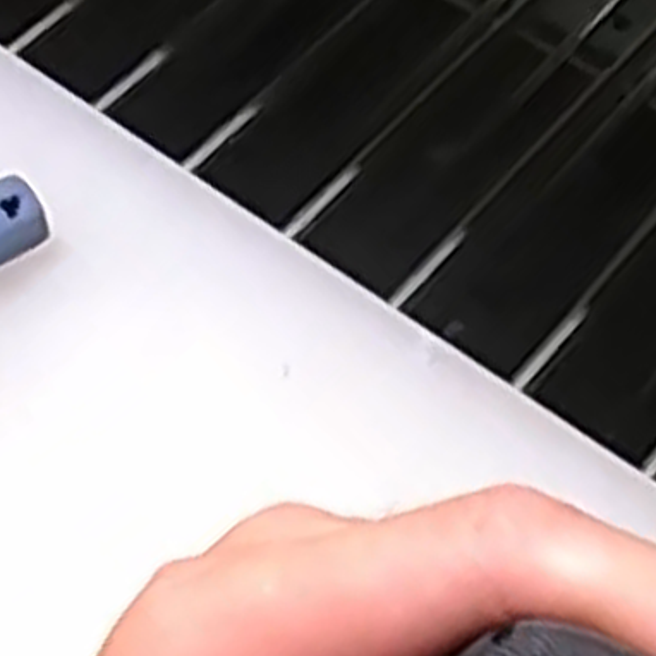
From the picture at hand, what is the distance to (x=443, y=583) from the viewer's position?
0.18 m

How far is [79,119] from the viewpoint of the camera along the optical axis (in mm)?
594

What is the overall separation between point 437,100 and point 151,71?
0.15 metres

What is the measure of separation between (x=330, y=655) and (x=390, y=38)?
1.779ft

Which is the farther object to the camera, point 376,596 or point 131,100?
point 131,100

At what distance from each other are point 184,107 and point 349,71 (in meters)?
0.08

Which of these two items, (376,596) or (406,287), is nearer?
(376,596)

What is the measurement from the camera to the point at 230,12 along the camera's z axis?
2.298 feet

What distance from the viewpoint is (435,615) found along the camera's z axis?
0.587 ft

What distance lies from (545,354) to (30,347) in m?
0.22

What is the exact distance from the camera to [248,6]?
70.0 centimetres

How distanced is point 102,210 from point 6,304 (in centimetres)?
5.5

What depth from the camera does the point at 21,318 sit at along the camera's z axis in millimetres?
547

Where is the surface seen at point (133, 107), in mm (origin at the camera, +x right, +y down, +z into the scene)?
(-96, -109, 673)

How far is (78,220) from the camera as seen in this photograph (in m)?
0.56

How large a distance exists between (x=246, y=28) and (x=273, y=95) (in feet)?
0.14

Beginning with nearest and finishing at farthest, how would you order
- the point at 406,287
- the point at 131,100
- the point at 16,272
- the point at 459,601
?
the point at 459,601, the point at 16,272, the point at 406,287, the point at 131,100

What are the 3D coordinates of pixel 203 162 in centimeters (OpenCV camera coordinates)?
(-6.0, -7.9, 65.7)

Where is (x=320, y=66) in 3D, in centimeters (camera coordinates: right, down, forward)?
(-0.4, -13.1, 68.2)

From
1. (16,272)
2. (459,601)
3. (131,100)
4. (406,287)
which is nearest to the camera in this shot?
(459,601)

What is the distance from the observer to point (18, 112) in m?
0.60

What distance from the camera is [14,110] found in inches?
23.54

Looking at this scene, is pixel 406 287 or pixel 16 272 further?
pixel 406 287
